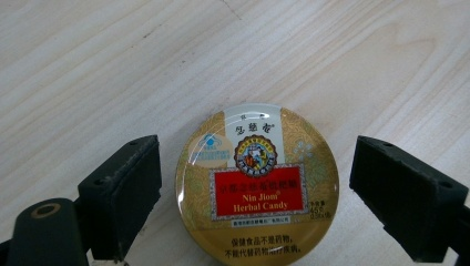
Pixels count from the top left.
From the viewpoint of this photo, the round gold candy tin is 10 cm away.
